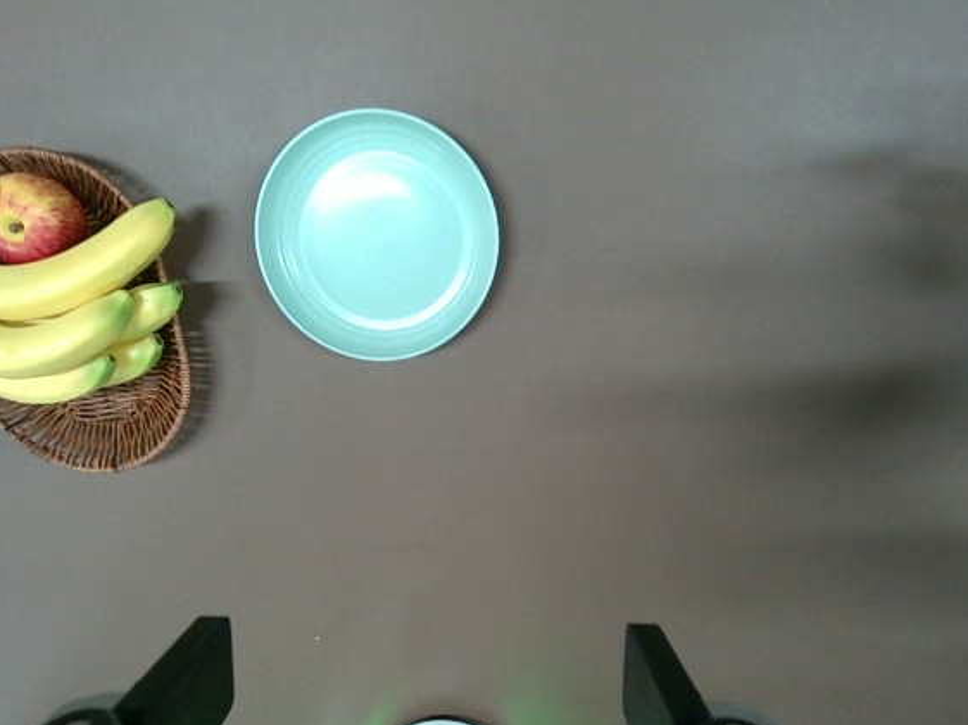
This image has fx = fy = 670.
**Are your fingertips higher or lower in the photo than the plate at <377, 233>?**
lower

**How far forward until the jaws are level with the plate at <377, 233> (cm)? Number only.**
40.7

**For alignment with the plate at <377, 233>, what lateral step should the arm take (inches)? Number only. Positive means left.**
2.7

